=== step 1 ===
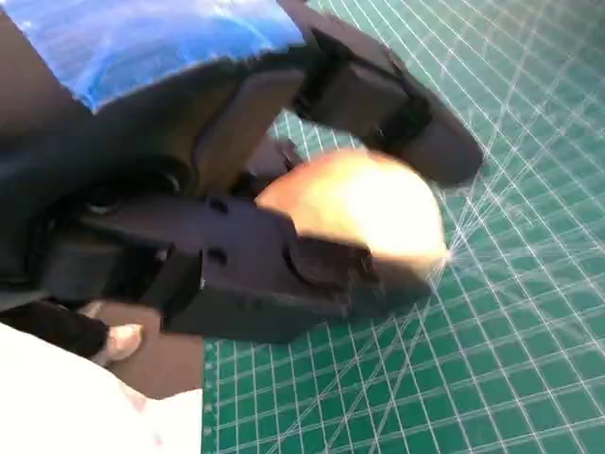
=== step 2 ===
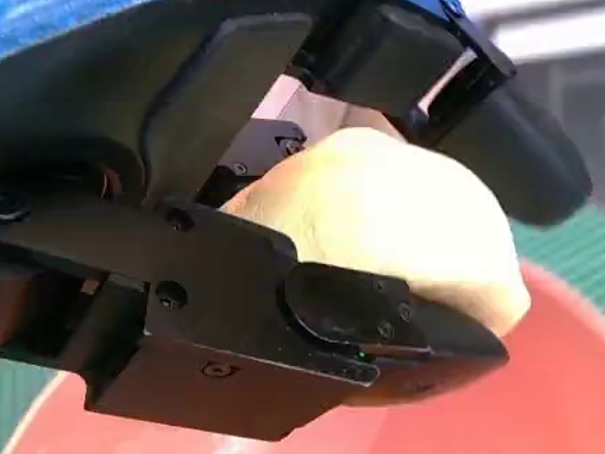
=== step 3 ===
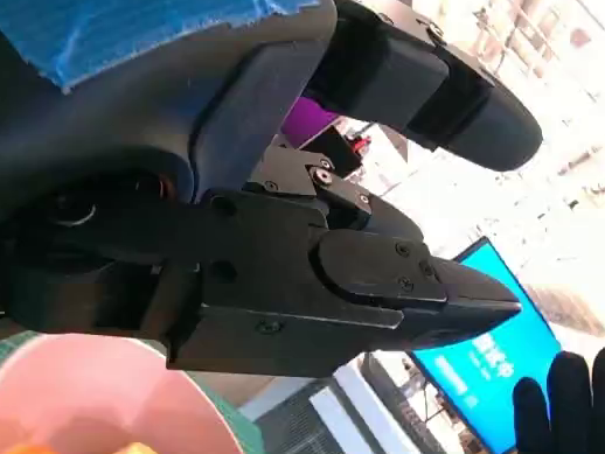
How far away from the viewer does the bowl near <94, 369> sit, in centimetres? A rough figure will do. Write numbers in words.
Twenty-eight centimetres.
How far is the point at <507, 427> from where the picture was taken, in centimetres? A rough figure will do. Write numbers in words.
One hundred twenty centimetres.
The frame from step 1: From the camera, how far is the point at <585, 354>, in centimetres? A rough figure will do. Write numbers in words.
Eleven centimetres.
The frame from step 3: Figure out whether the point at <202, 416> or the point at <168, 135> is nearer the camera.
The point at <168, 135>.
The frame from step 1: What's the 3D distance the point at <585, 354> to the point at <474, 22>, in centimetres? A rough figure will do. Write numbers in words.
Twenty-one centimetres.
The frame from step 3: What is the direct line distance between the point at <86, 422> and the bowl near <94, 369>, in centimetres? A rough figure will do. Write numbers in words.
Four centimetres.
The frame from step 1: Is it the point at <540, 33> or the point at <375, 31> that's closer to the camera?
The point at <540, 33>.
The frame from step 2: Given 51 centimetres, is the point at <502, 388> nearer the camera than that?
Yes.
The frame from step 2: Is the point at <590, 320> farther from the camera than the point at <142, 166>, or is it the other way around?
The point at <590, 320>.
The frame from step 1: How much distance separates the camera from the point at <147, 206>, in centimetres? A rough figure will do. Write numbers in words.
Seven centimetres.
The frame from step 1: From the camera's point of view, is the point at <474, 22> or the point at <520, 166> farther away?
The point at <474, 22>.
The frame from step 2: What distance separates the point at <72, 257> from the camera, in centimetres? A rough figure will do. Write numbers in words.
Six centimetres.
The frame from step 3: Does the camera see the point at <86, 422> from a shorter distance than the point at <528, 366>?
Yes.
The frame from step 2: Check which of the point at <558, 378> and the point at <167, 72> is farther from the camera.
The point at <558, 378>.
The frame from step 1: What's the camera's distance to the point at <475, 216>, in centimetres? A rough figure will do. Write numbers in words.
Sixteen centimetres.
